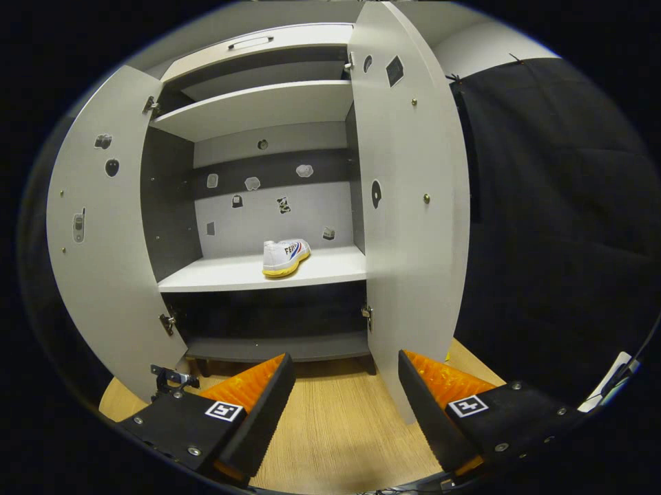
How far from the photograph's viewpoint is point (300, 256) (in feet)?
1.651

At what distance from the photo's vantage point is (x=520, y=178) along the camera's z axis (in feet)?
2.273

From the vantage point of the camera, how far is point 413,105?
0.454ft

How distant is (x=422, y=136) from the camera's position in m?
0.140

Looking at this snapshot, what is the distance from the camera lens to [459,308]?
0.136 meters

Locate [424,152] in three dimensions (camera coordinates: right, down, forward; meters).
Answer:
(0.071, -0.085, 0.145)

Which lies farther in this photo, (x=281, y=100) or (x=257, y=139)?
(x=257, y=139)

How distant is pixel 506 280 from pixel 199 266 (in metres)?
1.265

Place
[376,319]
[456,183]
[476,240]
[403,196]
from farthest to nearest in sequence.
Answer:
[476,240] → [376,319] → [403,196] → [456,183]

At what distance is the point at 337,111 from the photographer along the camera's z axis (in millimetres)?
507

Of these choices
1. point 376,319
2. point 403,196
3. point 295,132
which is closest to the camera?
point 403,196

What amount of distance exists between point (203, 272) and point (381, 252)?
17.14 inches

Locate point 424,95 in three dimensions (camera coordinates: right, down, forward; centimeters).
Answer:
(6.8, -13.1, 11.6)

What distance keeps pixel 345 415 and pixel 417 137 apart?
55.2 cm

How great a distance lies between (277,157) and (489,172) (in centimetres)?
101.0

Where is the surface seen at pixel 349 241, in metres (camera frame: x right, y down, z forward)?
(0.058, -0.020, 0.670)

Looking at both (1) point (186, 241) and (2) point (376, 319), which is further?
(1) point (186, 241)

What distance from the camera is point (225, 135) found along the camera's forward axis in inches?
22.13

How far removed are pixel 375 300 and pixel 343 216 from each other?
0.358 m

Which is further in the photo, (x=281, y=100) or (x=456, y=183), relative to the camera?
(x=281, y=100)

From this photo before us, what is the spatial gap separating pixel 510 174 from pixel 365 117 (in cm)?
95.2

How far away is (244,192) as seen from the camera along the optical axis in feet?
1.998

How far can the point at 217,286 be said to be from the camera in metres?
0.401
